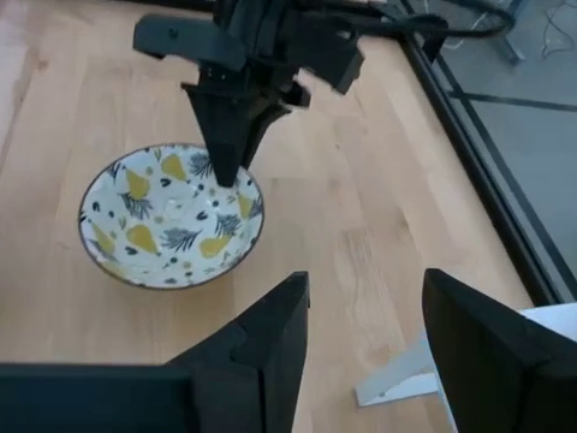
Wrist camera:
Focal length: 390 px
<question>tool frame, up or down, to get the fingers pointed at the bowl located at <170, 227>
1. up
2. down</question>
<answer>2</answer>
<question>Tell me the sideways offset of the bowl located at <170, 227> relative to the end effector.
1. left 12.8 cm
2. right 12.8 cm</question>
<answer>1</answer>
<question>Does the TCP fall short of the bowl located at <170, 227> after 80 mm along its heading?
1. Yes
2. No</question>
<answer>1</answer>
